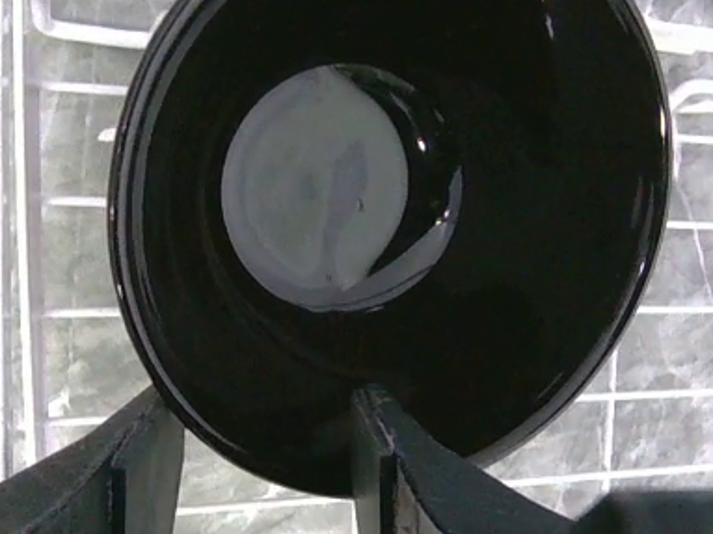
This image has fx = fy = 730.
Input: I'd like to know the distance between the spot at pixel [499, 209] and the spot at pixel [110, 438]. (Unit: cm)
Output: 9.7
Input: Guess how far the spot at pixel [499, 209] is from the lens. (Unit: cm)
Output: 16.3
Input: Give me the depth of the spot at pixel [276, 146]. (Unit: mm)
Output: 156
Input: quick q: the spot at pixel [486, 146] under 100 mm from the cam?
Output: no
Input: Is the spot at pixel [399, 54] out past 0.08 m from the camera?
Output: yes
